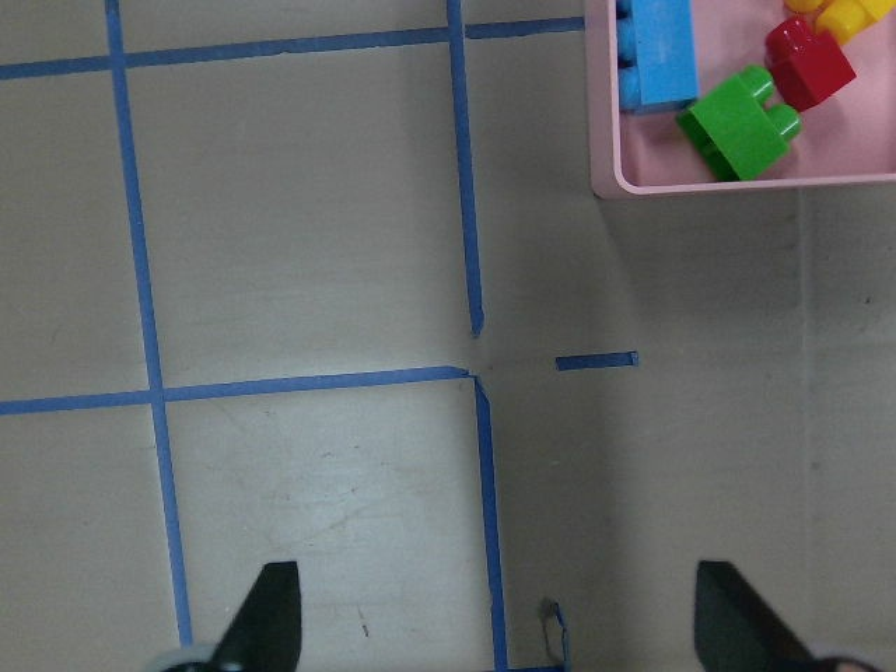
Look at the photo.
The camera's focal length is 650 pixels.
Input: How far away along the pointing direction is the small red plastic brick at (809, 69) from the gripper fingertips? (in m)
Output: Along where the gripper points, the separation between its tips and the small red plastic brick at (809, 69) is 0.290 m.
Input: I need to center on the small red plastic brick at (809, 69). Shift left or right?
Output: With respect to the fingers, the small red plastic brick at (809, 69) is located on the right.
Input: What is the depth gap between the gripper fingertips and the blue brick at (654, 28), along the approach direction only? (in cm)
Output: Counting only the direction the gripper points, the blue brick at (654, 28) is ahead of the jaw tips by 28.9 cm.
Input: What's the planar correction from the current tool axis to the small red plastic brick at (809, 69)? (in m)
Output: Aligning the claw with the small red plastic brick at (809, 69) in the gripper's frame takes 0.220 m right and 0.203 m up.
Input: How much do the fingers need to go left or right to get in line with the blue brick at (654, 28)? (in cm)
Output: Lining my fingers up with the blue brick at (654, 28) takes a sideways move of 11.7 cm right.
